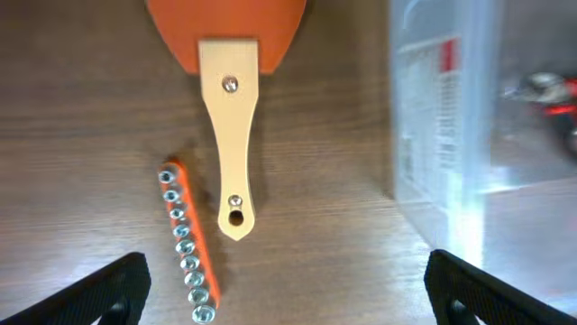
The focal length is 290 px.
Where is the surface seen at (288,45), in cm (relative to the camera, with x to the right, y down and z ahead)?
(0.0, -7.2, 17.9)

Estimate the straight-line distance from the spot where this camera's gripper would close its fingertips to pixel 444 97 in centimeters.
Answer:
9.4

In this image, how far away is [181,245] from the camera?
0.663 feet

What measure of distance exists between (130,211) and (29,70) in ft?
0.352

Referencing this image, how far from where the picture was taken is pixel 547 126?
0.709ft

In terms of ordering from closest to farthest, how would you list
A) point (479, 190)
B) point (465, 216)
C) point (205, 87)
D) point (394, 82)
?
1. point (465, 216)
2. point (205, 87)
3. point (394, 82)
4. point (479, 190)

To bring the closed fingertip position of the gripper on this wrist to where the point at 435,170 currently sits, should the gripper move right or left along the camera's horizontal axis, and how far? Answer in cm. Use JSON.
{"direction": "right", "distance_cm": 7.2}

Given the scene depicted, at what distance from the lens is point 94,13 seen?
175 mm

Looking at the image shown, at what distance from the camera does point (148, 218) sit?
0.692ft

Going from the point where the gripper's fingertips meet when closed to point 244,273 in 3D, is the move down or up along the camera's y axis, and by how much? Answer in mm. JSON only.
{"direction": "down", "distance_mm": 53}

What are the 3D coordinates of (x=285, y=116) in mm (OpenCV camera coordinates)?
(-3, -32, 199)

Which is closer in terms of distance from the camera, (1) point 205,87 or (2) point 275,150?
(1) point 205,87

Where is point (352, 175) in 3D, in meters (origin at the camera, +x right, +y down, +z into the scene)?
(0.046, 0.009, 0.215)

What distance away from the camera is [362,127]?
206mm

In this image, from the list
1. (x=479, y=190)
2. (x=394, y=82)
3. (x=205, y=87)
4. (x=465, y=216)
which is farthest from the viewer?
(x=479, y=190)

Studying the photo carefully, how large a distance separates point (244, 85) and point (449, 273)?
0.144 meters

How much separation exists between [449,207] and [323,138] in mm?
97

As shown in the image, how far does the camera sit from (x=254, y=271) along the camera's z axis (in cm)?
23.0

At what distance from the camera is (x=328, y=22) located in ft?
0.610

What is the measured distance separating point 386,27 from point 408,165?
0.091m

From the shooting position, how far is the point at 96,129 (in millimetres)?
192

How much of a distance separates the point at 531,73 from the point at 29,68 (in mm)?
333

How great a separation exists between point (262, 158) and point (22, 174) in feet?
0.534

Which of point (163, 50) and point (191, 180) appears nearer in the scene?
point (163, 50)

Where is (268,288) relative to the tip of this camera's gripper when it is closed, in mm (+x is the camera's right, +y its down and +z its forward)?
(-16, 67, 140)

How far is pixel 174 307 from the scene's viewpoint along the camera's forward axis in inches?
9.15

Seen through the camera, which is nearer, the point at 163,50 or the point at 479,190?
the point at 163,50
